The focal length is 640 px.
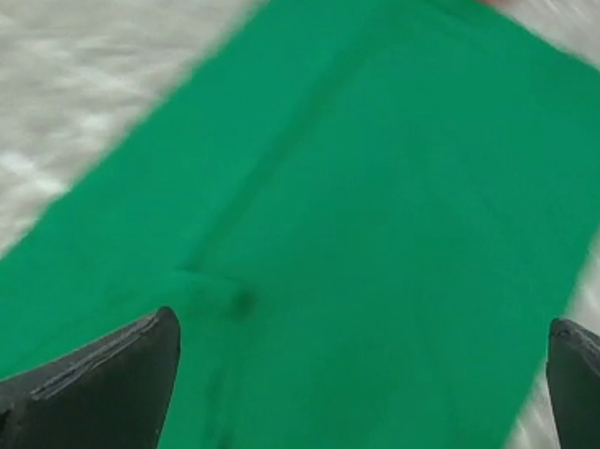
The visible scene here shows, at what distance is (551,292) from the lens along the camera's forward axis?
45.9 centimetres

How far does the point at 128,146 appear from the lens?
521 mm

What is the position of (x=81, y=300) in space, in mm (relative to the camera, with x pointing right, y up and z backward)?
(-146, -52, -454)

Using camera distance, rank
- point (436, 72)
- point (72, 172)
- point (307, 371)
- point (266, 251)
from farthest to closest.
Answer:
point (436, 72) → point (72, 172) → point (266, 251) → point (307, 371)

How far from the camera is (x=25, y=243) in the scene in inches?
18.86

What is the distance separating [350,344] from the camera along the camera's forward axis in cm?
43.9

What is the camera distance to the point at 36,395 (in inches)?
3.90

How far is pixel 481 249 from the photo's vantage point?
0.476 metres

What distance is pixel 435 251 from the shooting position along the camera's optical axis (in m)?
0.475

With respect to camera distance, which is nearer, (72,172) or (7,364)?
(7,364)

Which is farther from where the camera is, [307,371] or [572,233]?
[572,233]

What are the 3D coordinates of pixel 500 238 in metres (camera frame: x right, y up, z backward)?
(0.155, -0.011, -0.481)

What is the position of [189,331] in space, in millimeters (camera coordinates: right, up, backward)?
(-73, -73, -442)

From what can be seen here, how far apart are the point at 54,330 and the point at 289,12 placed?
0.339 metres

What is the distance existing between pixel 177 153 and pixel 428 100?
0.213 meters

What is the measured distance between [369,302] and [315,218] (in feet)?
0.256

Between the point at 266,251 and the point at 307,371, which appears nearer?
the point at 307,371

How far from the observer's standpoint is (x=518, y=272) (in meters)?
0.467

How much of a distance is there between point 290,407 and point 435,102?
28.7cm

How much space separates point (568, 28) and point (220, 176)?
36.6 centimetres

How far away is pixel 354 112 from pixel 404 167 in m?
0.066

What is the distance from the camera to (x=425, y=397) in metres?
0.420

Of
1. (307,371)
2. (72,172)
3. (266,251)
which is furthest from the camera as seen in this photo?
(72,172)
